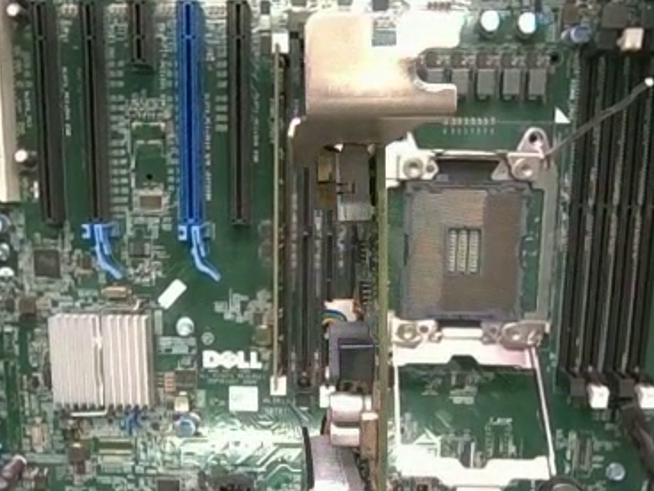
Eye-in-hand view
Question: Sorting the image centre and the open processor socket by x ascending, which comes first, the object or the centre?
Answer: The centre

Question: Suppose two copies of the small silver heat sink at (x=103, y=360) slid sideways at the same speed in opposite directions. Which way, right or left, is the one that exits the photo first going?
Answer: Left

